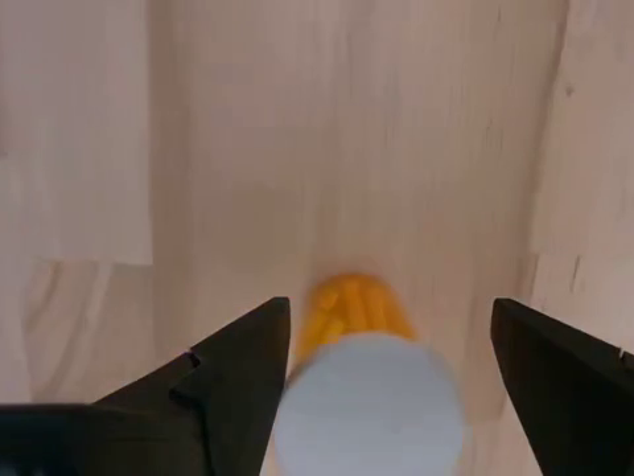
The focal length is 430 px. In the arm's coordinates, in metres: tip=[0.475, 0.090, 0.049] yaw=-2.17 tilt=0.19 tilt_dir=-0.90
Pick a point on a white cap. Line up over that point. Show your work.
White cap: at (373, 396)
Where the gripper would land: (397, 312)
Error right in the picture ≈ -0.008 m
Error up in the picture ≈ -0.009 m
Picture right, in the arm's axes = (cos(yaw), sin(yaw)) = (cos(-2.17), sin(-2.17)) = (-0.564, -0.826)
Picture up, in the arm's axes = (-sin(yaw), cos(yaw)) = (0.826, -0.564)
Move = error right * picture right + error up * picture up = -0.008 * (-0.564, -0.826) + (-0.009) * (0.826, -0.564) = (-0.003, 0.012) m
Goal = tip + move = (0.475, 0.090) + (-0.003, 0.012) = (0.472, 0.102) m
Length of the move = sqrt((-0.003)^2 + 0.012^2) = 0.012 m
Lined up before the move (within 0.02 m)? 0.012 < 0.02, so yes
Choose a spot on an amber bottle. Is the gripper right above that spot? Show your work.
Amber bottle: at (358, 307)
Where the gripper would land: (397, 312)
Error right in the picture ≈ -0.009 m
Error up in the picture ≈ -0.006 m
Picture right, in the arm's axes = (cos(yaw), sin(yaw)) = (cos(-2.17), sin(-2.17)) = (-0.564, -0.826)
Picture up, in the arm's axes = (-sin(yaw), cos(yaw)) = (0.826, -0.564)
Move = error right * picture right + error up * picture up = -0.009 * (-0.564, -0.826) + (-0.006) * (0.826, -0.564) = (0.000, 0.011) m
Goal = tip + move = (0.475, 0.090) + (0.000, 0.011) = (0.475, 0.101) m
Length of the move = sqrt(0.000^2 + 0.011^2) = 0.011 m
Lined up (within 0.02 m)? 0.011 < 0.02, so yes
